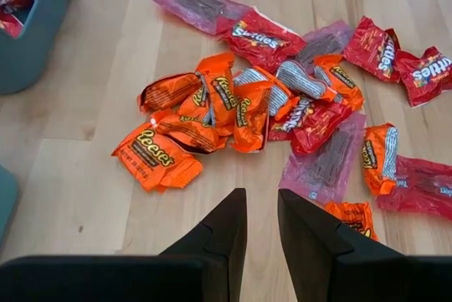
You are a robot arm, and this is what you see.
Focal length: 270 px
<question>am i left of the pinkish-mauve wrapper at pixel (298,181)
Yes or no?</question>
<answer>yes</answer>
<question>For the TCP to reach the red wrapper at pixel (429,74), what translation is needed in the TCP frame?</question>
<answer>20.4 cm to the right, 3.6 cm up and 22.3 cm forward</answer>
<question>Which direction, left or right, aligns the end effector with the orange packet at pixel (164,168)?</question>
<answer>left</answer>
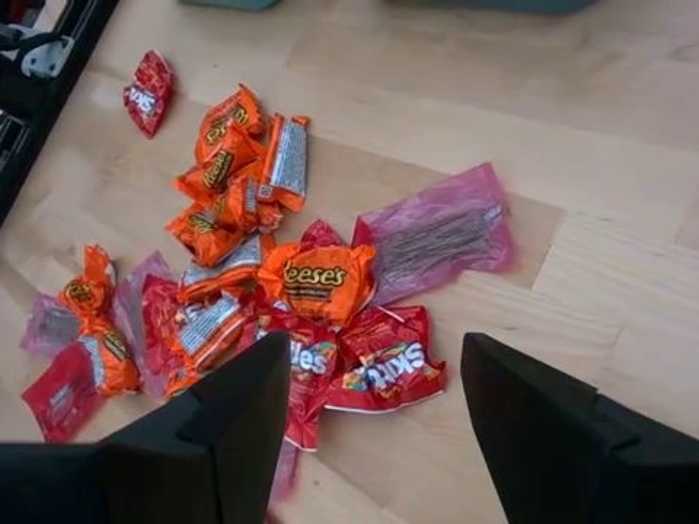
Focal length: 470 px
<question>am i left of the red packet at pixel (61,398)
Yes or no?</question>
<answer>no</answer>
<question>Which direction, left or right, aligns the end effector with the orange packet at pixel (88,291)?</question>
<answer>left</answer>
